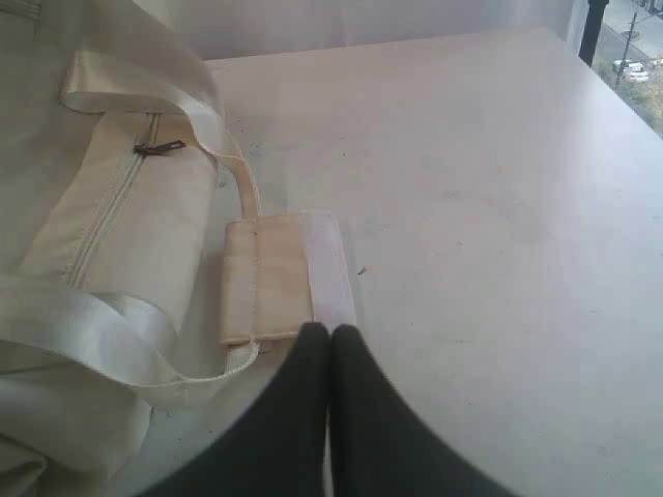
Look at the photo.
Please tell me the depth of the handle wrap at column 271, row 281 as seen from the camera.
around 0.323 m
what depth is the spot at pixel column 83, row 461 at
around 0.225 m
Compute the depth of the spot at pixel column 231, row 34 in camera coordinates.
around 0.739 m
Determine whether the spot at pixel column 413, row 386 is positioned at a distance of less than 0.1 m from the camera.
no
